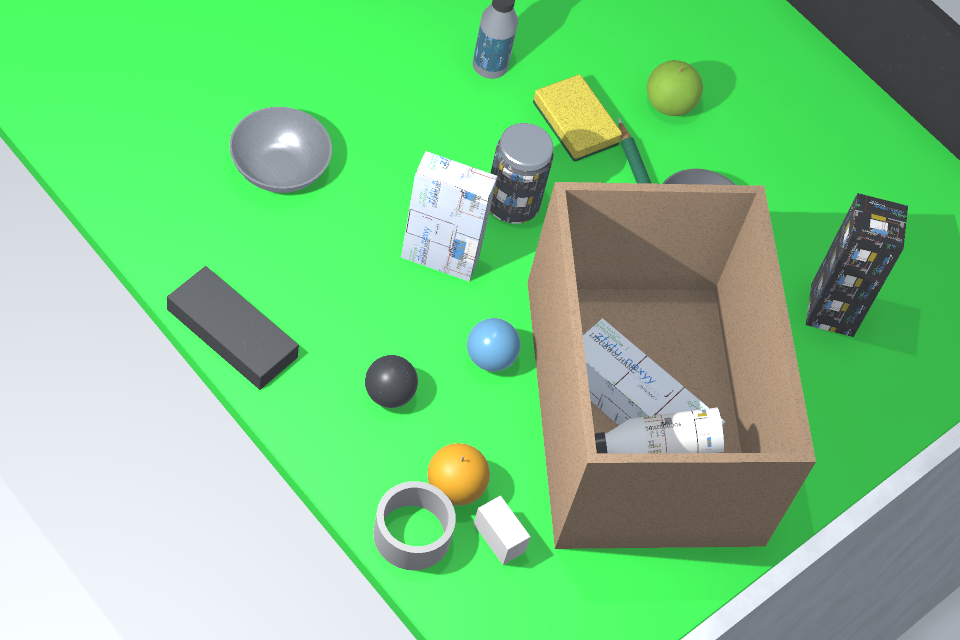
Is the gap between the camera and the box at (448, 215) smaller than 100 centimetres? no
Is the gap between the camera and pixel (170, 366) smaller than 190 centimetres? no
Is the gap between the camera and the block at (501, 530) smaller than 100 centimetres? no
